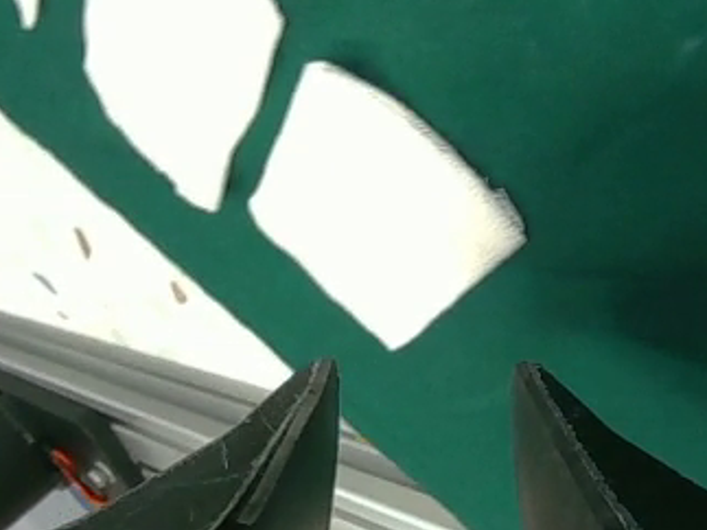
Q1. The point at (681, 93) closer than the point at (364, 31)? Answer yes or no.
A1. yes

Q2. For the point at (27, 36) and the point at (3, 489), which is farther from the camera?
A2. the point at (3, 489)

Q3. How far does the point at (390, 441) sit from the point at (635, 526) (millimetres)?
A3. about 154 mm

Q4. The point at (390, 441) or the point at (635, 526): which one is nearer the camera?
A4. the point at (635, 526)

Q5. How far back from the lens is the point at (182, 261) (millimetres)?
A5. about 251 mm

Q6. Using depth, how far is the point at (182, 261) from the point at (3, 489) (millimetres)?
A6. about 273 mm

